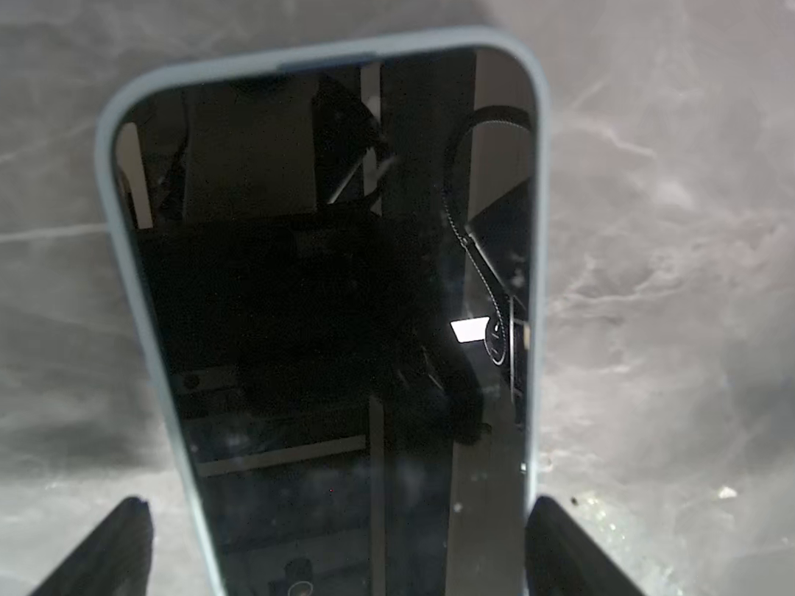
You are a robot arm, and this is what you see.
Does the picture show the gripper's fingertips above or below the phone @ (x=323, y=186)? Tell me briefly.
The gripper's fingertips appear below the phone @ (x=323, y=186) in the picture.
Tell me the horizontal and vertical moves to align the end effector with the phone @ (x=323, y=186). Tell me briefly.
0.002 m to the left and 0.056 m up.
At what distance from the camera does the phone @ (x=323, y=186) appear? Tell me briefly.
Roughly 0.091 m.
